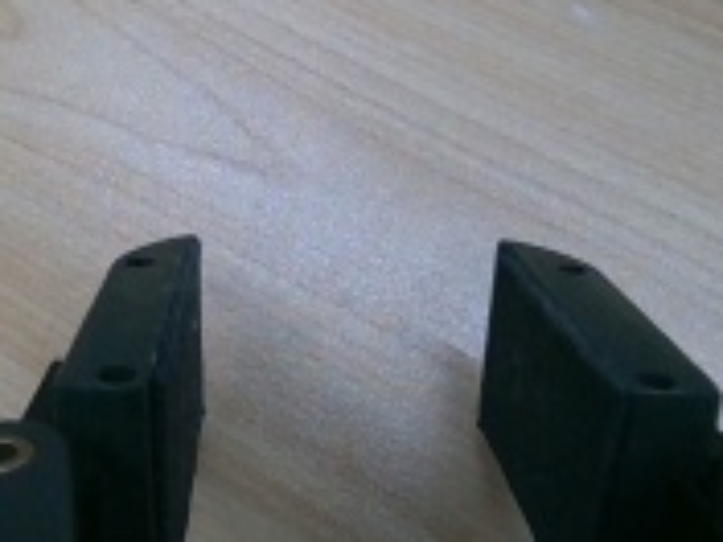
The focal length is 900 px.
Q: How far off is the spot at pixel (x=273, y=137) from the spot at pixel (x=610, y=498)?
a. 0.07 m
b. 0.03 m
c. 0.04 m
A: a
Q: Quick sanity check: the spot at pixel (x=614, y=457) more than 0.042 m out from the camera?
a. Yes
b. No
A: a
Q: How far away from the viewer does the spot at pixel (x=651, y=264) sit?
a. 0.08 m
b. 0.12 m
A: b
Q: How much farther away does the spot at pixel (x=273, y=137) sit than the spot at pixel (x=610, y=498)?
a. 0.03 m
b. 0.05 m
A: b
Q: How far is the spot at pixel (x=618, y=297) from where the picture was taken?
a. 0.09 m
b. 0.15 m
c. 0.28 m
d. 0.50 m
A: a
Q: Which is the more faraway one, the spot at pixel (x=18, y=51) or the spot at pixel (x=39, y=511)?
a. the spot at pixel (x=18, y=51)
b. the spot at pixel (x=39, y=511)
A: a
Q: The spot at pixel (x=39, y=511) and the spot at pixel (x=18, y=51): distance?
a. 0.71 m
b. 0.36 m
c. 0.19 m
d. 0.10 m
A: d
